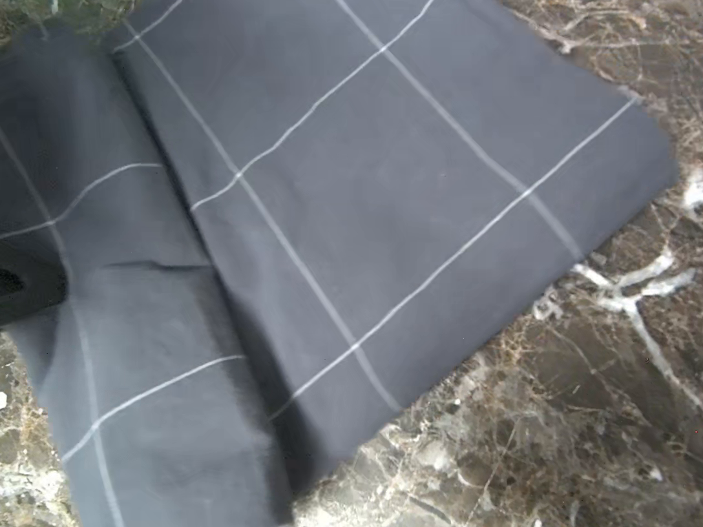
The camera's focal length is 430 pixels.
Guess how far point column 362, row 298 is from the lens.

Approximately 179 mm.

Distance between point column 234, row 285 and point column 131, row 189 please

Around 51 mm, point to point.

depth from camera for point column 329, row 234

That's 187 mm.

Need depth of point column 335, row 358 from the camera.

Point column 335, row 358 sits about 178 mm away.

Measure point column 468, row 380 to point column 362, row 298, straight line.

approx 52 mm

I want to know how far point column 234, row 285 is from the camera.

That's 188 mm.

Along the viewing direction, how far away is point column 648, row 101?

About 172 mm.

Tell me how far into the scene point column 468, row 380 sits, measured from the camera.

165 mm or so.

